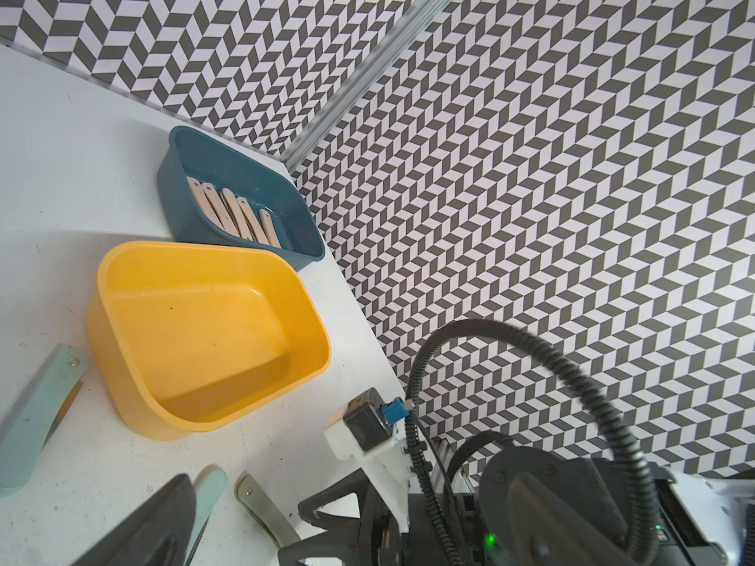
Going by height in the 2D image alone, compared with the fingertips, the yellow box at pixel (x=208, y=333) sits higher.
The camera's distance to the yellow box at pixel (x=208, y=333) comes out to 36 centimeters.
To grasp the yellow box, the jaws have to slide left.
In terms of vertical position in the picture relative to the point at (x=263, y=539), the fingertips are further up.
